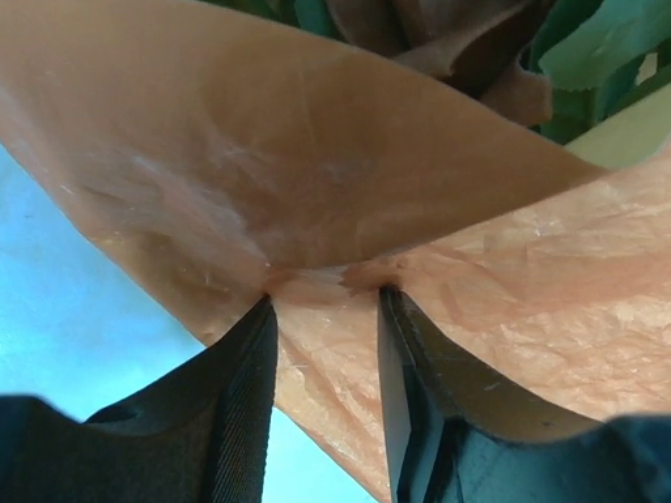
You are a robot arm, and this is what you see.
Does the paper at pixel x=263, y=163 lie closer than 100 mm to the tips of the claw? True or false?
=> true
